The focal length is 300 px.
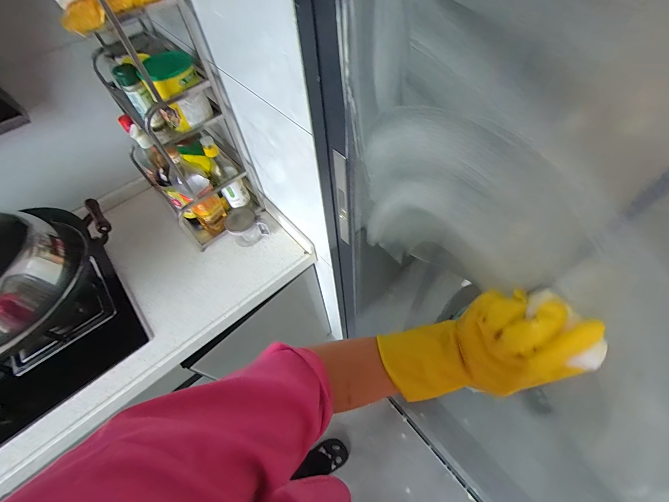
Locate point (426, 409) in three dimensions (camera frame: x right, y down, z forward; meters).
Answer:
(0.379, 0.651, 1.217)

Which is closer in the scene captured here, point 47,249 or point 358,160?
point 358,160

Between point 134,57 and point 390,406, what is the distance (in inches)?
54.07

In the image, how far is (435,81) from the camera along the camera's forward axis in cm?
24.3

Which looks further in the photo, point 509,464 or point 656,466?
point 509,464

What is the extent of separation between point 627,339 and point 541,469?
1145 mm

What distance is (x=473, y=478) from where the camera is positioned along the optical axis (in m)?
1.092

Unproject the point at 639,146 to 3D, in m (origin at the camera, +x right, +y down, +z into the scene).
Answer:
(0.175, -0.060, 0.170)

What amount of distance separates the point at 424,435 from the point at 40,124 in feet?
5.170

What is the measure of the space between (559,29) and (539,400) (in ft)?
4.303

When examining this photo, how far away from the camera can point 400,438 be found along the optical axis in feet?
4.010

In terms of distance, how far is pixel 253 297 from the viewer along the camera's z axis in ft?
2.429

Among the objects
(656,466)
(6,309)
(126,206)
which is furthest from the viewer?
(126,206)

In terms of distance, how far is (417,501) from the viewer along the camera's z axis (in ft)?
3.724

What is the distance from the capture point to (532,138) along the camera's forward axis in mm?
210

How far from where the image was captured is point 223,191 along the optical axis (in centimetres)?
76.6

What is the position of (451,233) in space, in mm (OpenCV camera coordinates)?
(131, -19, 332)

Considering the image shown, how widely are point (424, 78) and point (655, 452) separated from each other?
0.423m

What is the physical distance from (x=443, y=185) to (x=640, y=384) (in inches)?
9.76

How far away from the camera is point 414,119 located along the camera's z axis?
281mm

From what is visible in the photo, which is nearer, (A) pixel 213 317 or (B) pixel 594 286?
(B) pixel 594 286

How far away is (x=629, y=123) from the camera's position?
0.553ft

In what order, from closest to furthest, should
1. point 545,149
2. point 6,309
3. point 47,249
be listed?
point 545,149 → point 6,309 → point 47,249
